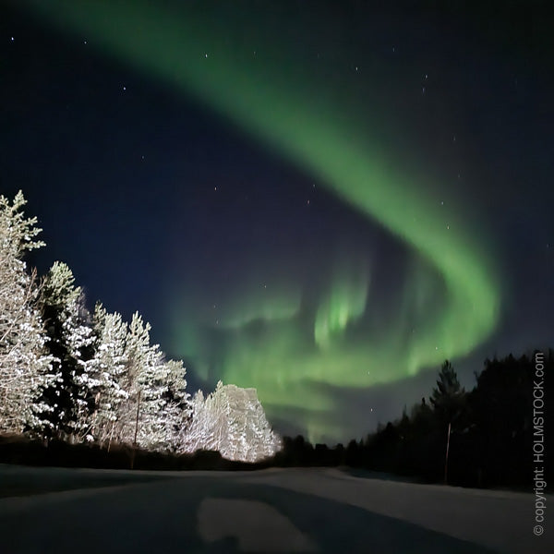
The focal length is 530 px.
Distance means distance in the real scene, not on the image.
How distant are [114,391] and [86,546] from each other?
114ft

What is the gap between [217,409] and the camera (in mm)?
76688

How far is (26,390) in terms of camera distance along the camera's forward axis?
2644 centimetres

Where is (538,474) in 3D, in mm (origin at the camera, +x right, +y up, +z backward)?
(7185, -5411, -14594)

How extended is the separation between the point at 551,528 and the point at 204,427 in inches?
2138

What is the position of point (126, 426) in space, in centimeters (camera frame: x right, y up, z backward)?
(-1280, -1272, -4534)

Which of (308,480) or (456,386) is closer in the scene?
(308,480)

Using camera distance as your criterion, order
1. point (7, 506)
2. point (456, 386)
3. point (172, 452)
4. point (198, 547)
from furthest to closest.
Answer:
point (456, 386) → point (172, 452) → point (7, 506) → point (198, 547)

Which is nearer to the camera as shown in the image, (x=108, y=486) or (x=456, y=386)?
(x=108, y=486)

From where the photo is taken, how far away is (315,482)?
77.6 ft

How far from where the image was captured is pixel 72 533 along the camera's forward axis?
25.2 feet

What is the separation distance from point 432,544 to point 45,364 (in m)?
24.8

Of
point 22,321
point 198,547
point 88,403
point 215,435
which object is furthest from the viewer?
point 215,435

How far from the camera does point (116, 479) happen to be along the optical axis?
736 inches

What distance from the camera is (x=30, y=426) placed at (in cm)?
2916

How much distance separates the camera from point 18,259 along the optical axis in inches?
1089

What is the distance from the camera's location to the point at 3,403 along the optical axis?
26.2 meters

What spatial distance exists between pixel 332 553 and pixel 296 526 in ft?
7.81

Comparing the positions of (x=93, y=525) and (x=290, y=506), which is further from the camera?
(x=290, y=506)

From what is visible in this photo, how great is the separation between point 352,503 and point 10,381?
17.6 m

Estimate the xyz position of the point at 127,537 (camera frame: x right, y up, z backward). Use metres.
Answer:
(-2.15, -3.76, -7.66)

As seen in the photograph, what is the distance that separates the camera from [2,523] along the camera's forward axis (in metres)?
8.10

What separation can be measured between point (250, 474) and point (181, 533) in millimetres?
27454
